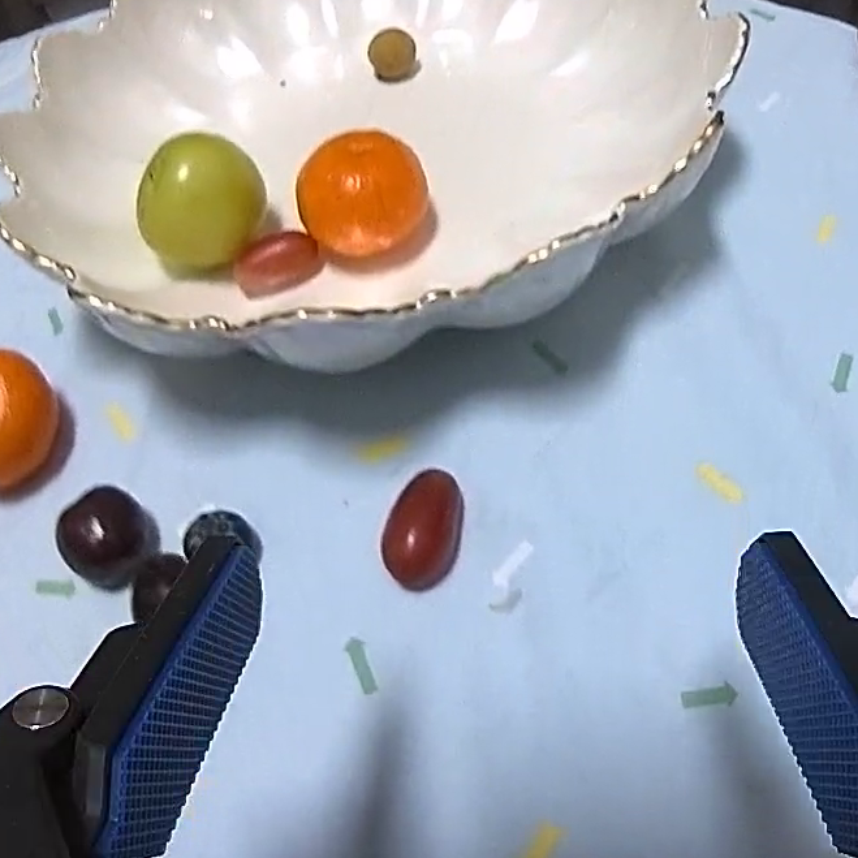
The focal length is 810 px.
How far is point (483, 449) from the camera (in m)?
0.235
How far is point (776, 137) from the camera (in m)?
0.307
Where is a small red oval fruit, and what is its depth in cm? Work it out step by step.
Pixel: (423, 529)
Edge pixels: (405, 586), (443, 470)
Span in pixels = sqrt((443 - 405)^2 + (586 - 470)^2) = 122 px
Physical span: about 3.3 cm
Depth = focal length * physical span / span in pixels = 810 * 3.3 / 122 = 21.9 cm
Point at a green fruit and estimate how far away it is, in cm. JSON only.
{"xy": [199, 189], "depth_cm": 25.3}
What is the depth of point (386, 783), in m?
0.174
